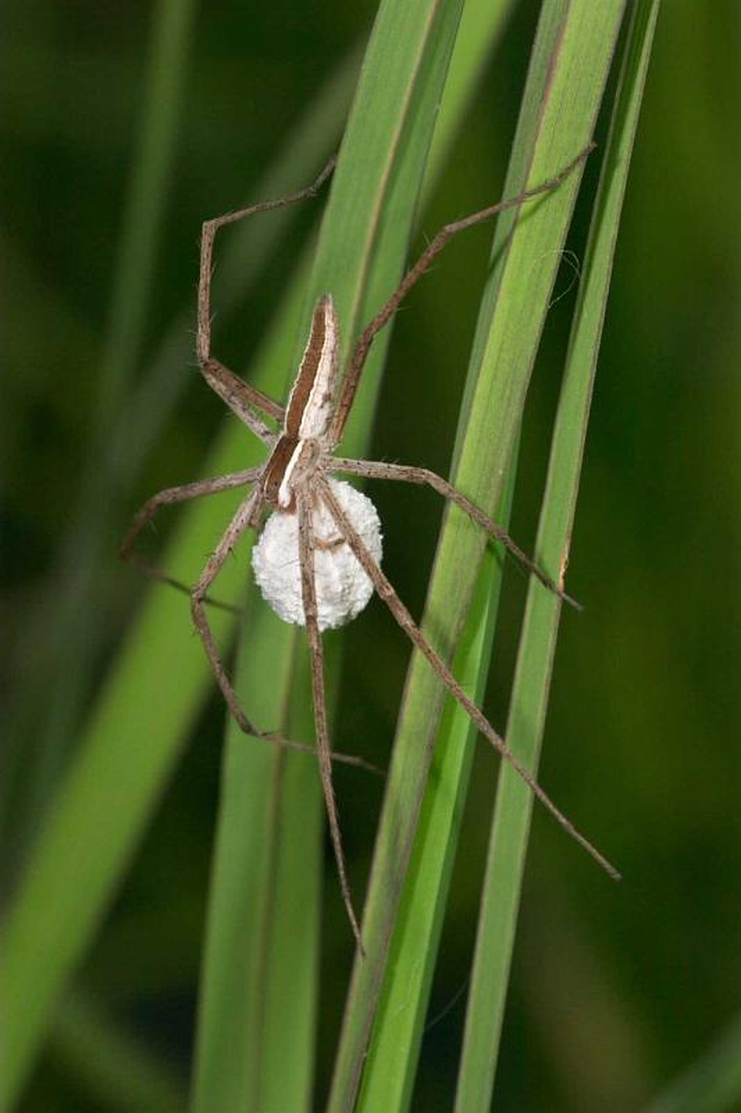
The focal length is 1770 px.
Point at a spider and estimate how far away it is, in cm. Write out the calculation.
Location: (327, 508)
Opposite edges: (288, 196), (360, 948)
Size in the image = √((360 − 288)² + (948 − 196)²) = 755 px
Real size ≈ 4.5 cm
Depth = focal length × real size / size in the image = 1770 × 4.5 / 755 = 10.5 cm
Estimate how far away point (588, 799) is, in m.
0.13
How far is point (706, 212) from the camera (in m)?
0.13
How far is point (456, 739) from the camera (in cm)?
9.0
